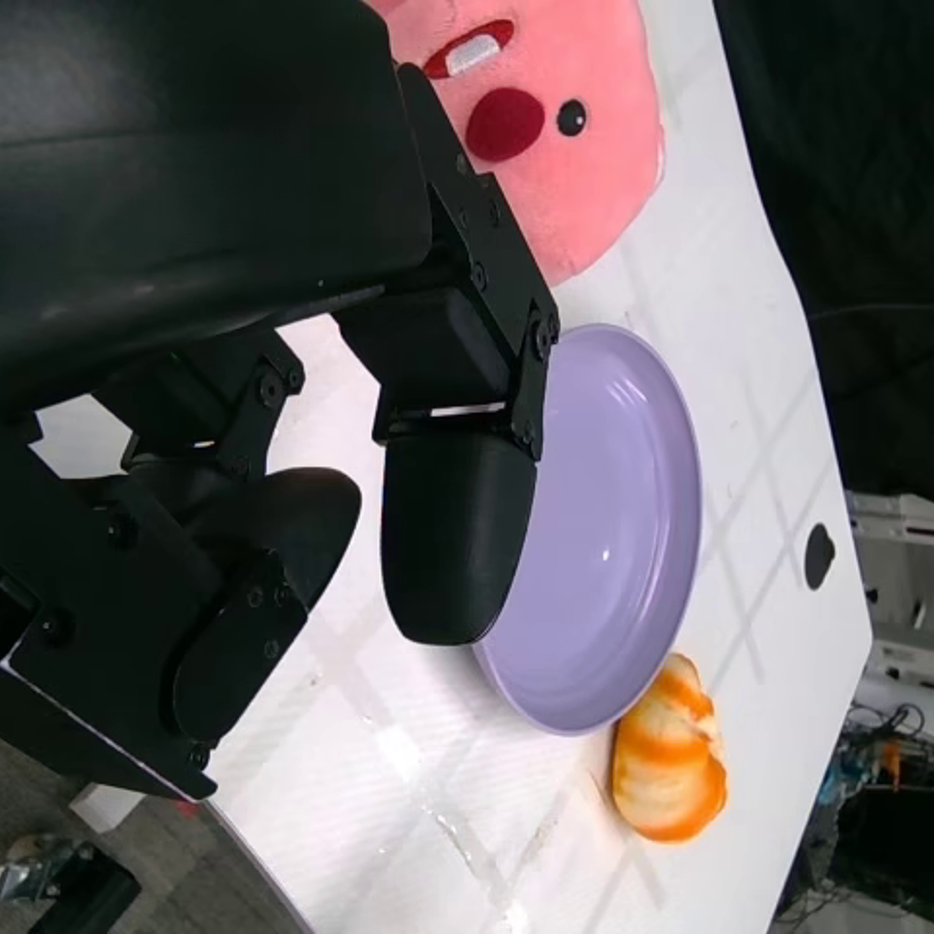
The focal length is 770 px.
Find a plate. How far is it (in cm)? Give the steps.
Pixel: (610, 528)
Edge pixels: (553, 733), (653, 351)
Size in the image = √((653 - 553)² + (733 - 351)²) = 395 px
Physical size ≈ 20.5 cm
Depth = focal length × physical size / size in the image = 770 × 20.5 / 395 = 40.0 cm
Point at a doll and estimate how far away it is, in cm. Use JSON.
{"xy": [541, 117], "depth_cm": 21.8}
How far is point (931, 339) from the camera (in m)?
0.833
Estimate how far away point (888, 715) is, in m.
2.139
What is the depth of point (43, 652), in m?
0.074
